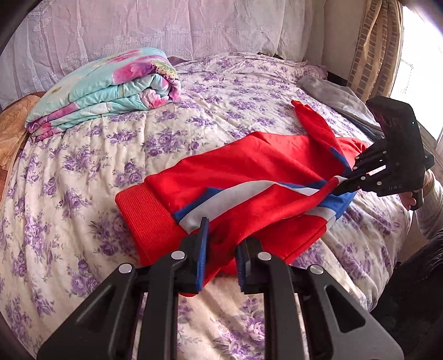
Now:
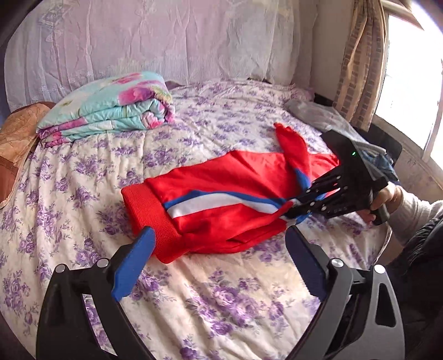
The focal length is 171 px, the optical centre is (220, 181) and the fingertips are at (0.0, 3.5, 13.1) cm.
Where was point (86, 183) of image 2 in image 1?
[76, 183]
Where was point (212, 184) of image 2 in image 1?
[233, 176]
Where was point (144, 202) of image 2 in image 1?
[146, 213]
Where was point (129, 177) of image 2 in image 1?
[127, 170]
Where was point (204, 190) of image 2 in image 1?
[223, 186]
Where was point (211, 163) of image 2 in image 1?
[229, 149]
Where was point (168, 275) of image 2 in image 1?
[188, 309]
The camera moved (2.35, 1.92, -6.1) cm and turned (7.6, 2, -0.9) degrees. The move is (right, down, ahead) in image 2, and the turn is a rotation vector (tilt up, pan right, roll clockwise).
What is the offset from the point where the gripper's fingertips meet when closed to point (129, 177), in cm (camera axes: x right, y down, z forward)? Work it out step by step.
In image 1: (127, 170)
Lens distortion: noticeable, but triangulation still works here
Corrected for the turn = (127, 170) rotated by (-7.6, -2, 0.9) degrees = (119, 191)
Disparity in y = 191 − 177 = 14 px
Pixels from centre = 191 − 181 = 10 px
Depth = (focal length × move down − pixels from centre × move ahead) / disparity = (171 × 1.92 − 10 × (-6.1)) / 14 = (328.32 − (-61)) / 14 = 389.32 / 14 = 27.8 cm
Right of the camera ≈ -16.5 cm
Down from the camera ≈ -0.9 cm
From the fingertips = (right, down, depth) − fingertips = (-16.5, -0.9, 27.8) − (0.0, 3.5, 13.1) = (-16.5, -4.4, 14.7) cm
Between the fingers? no
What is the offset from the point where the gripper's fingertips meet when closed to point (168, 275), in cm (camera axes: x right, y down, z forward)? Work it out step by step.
In image 1: (188, 309)
Lens distortion: too large to triangulate
Depth by eye ≈ 15.4 cm
Right of the camera ≈ -5.5 cm
Down from the camera ≈ 9.8 cm
From the fingertips = (right, down, depth) − fingertips = (-5.5, 9.8, 15.4) − (0.0, 3.5, 13.1) = (-5.5, 6.3, 2.3) cm
Between the fingers? no
